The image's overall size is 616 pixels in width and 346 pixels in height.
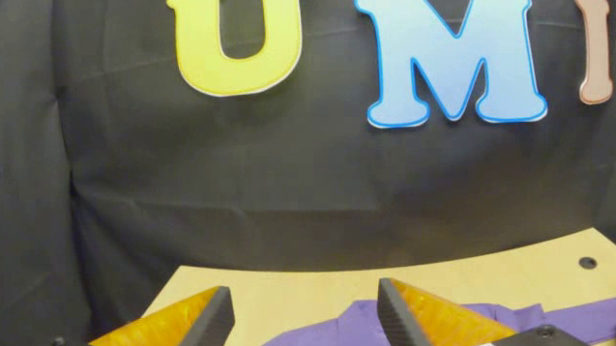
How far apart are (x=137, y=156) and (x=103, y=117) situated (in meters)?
0.18

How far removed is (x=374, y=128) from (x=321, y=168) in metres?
0.15

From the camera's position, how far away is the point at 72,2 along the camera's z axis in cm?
67.5

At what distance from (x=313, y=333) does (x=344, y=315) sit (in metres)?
0.07

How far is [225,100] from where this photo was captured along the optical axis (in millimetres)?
685

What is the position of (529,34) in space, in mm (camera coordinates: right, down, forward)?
(532, -353, 521)

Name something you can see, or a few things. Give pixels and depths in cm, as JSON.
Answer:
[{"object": "wooden worktop", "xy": [278, 290], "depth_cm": 67.3}]

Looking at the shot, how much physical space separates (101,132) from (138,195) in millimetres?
249

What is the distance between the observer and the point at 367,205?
0.67m

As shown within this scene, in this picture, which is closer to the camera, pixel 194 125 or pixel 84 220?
pixel 194 125

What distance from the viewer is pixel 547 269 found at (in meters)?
0.57

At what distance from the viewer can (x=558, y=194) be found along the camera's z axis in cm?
63.1

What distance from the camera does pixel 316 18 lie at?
605 millimetres

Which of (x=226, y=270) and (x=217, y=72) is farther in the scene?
(x=226, y=270)

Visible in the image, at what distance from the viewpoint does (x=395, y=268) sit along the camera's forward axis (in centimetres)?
72.3

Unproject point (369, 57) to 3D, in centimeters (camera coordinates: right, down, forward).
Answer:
(13.4, -27.6, 60.4)

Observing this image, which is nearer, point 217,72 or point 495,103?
point 495,103

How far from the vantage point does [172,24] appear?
2.214 feet
